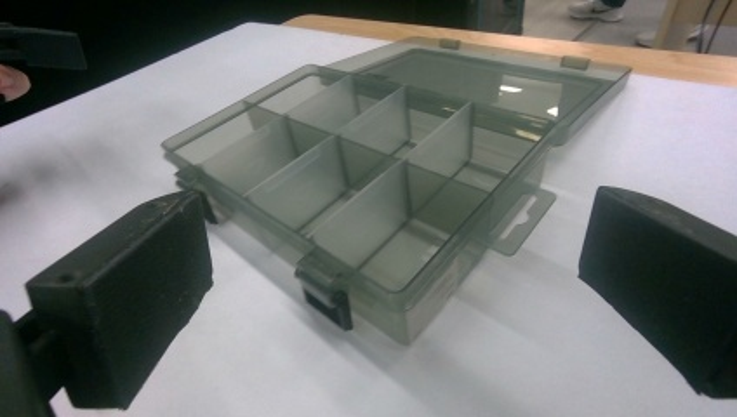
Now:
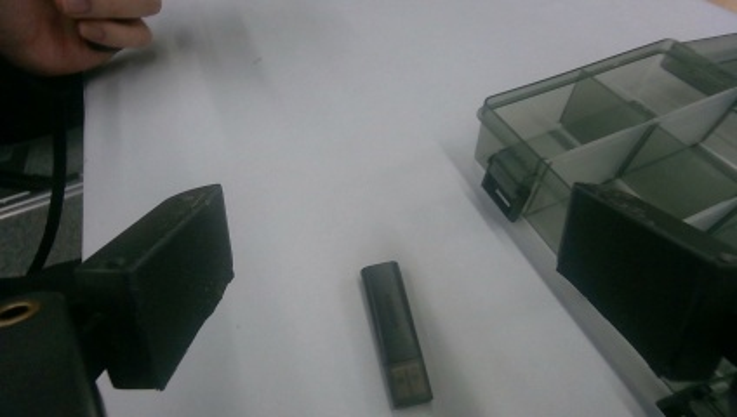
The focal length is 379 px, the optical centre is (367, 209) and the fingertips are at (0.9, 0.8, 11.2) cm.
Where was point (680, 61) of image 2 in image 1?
[333, 79]
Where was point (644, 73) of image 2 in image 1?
[305, 94]
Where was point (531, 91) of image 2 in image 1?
[205, 127]
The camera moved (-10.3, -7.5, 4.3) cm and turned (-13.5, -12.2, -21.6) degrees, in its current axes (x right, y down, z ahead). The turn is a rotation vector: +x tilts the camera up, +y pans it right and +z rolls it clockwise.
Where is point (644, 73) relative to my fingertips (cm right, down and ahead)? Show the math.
Match in image 1: (305, 94)
Lens distortion: small
With the camera's turn undone = (305, 94) rotated by (13.5, 12.2, 21.6) degrees = (452, -13)
Parallax in x = 452 − 644 = -192 px
Pixels from centre = 452 − 367 = 85 px
Depth = (focal length × move right − pixels from centre × move ahead) ÷ parallax = (379 × (-10.3) − 85 × 4.3) ÷ (-192) = (-3903.7 − 365.5) ÷ (-192) = -4269.2 ÷ (-192) = 22.2 cm
Right of the camera ≈ 16.4 cm
Down from the camera ≈ -8.1 cm
From the fingertips = (right, down, depth) − fingertips = (16.4, -8.1, 22.2) − (0.9, 0.8, 11.2) = (15.5, -8.9, 11.0) cm
If I closed now, would that point be between the fingertips? no
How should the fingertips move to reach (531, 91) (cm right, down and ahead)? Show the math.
Match in image 1: (205, 127)
Lens distortion: small
With the camera's turn undone = (205, 127) rotated by (13.5, 12.2, 21.6) degrees = (340, -7)
Parallax in x = 340 − 531 = -191 px
Pixels from centre = 340 − 367 = -27 px
Depth = (focal length × move right − pixels from centre × move ahead) ÷ parallax = (379 × (-10.3) − (-27) × 4.3) ÷ (-191) = (-3903.7 − (-116.1)) ÷ (-191) = -3787.6 ÷ (-191) = 19.8 cm
Right of the camera = (x − centre x) × depth ÷ focal length = (531 − 367) × 19.8 ÷ 379 = 8.6 cm
Down from the camera = (y − centre y) × depth ÷ focal length = (91 − 209) × 19.8 ÷ 379 = -6.2 cm
From the fingertips = (right, down, depth) − fingertips = (8.6, -6.2, 19.8) − (0.9, 0.8, 11.2) = (7.7, -7.0, 8.6) cm
If I closed now, would that point be between the fingertips? no
